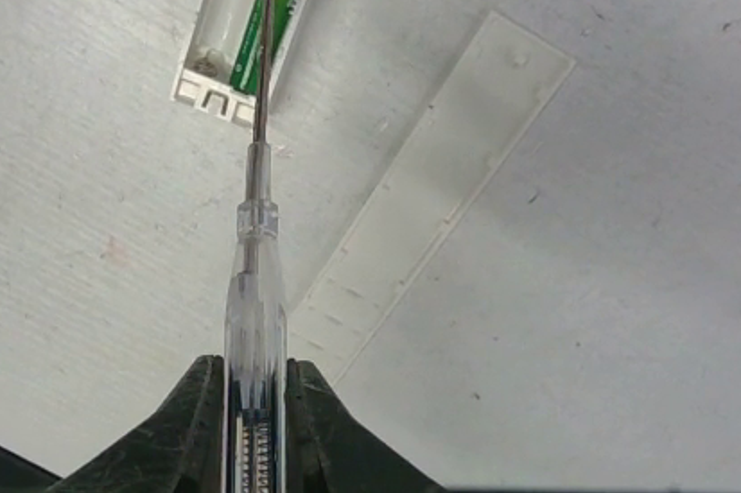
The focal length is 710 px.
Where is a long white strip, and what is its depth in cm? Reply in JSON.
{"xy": [508, 74], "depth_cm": 20.8}
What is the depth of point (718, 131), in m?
0.206
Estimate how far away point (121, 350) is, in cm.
28.6
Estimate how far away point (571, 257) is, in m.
0.233
